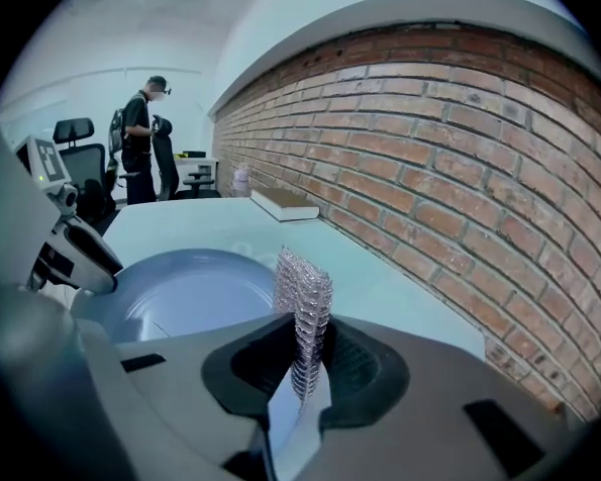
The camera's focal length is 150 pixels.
Input: need distance the brick wall seen at (x=437, y=170) to the white box seen at (x=284, y=202)
Output: 41.8 cm
Input: How much farther off is pixel (x=368, y=197) than the plate seen at (x=183, y=291)?
Output: 21.8 cm
Input: Looking at this photo, what's the depth of the white box seen at (x=284, y=202)?
Output: 46.5 cm
Input: Along the viewing direction, how far away is pixel (x=393, y=193)?
Output: 33.9 cm
Input: What distance separates pixel (x=205, y=284) from the camera?
Output: 19.7 cm
Input: Distance from camera to the brick wall seen at (x=437, y=170): does it exceed 15 cm?
Output: yes
Input: Who is nearer to the camera, pixel (x=412, y=191) or pixel (x=345, y=182)?
Output: pixel (x=412, y=191)
